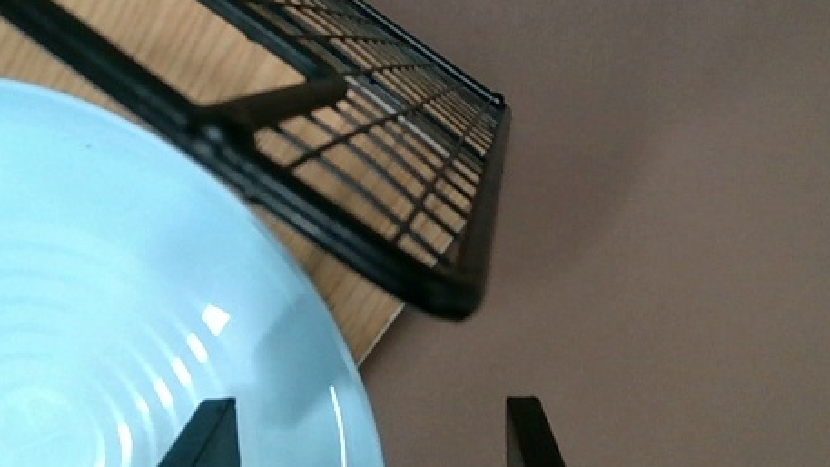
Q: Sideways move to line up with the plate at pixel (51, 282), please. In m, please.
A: 0.08 meters to the left
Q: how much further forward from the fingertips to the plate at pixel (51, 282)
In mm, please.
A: roughly 5 millimeters
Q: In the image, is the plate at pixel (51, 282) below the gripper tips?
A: no
